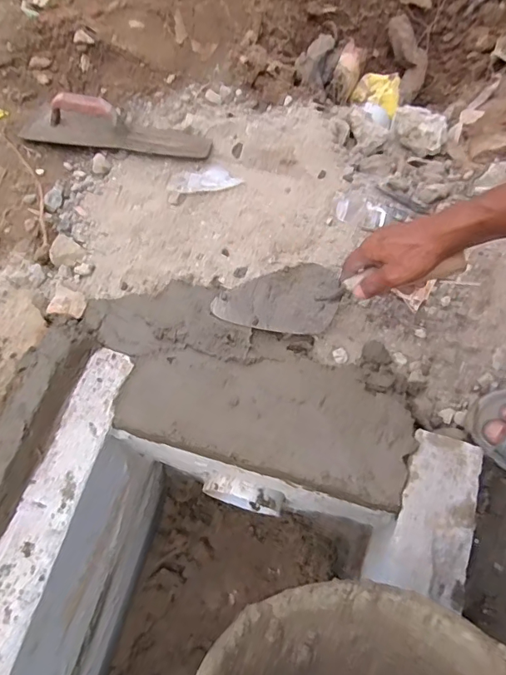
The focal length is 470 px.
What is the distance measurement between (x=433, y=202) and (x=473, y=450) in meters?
0.408

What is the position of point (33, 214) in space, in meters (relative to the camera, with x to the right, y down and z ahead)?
(-0.322, -0.181, 0.691)

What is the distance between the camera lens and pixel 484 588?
1.526 ft

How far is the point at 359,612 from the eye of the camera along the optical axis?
386 millimetres

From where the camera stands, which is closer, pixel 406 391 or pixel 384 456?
pixel 384 456

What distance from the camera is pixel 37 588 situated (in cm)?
48.5

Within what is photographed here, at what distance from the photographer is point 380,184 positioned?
75.3 centimetres

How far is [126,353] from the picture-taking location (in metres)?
0.590

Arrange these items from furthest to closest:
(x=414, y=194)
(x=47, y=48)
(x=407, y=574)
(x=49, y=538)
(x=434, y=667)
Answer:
(x=47, y=48) → (x=414, y=194) → (x=49, y=538) → (x=407, y=574) → (x=434, y=667)

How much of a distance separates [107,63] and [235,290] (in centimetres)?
53.6

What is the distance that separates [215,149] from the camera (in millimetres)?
768

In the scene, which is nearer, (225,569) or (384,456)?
(384,456)

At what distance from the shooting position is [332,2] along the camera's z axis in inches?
39.16

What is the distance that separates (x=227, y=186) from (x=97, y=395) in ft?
1.214

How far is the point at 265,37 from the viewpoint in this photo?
91.0cm

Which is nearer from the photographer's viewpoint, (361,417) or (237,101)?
(361,417)

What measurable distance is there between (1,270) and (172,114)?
1.266 ft

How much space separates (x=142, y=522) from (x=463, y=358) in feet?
1.837

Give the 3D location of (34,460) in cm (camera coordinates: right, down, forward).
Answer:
(-25.1, 14.2, 53.4)

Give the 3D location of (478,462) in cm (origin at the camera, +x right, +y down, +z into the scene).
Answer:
(24.8, 13.7, 50.7)

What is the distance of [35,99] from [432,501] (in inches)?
33.56

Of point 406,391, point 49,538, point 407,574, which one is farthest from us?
point 406,391

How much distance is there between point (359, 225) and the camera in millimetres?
706
